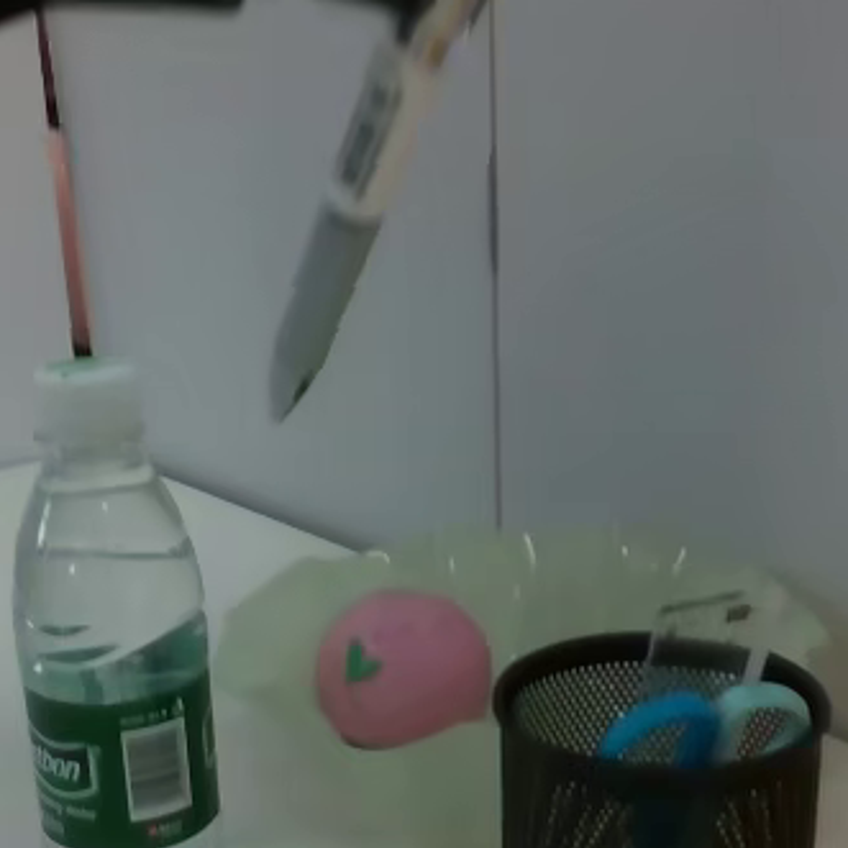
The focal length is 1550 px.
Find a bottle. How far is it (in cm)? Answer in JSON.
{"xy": [108, 587], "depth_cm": 45.8}
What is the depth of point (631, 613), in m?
0.630
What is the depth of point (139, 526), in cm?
45.9
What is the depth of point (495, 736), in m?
0.483
